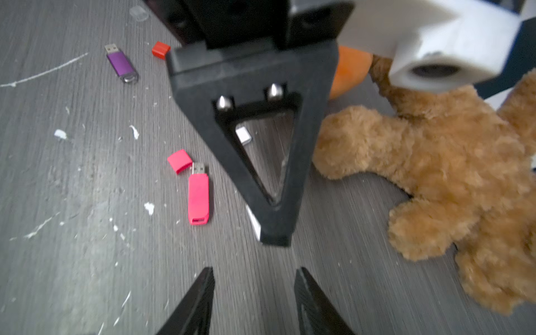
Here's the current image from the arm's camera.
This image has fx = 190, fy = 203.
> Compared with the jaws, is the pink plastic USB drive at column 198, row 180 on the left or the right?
left
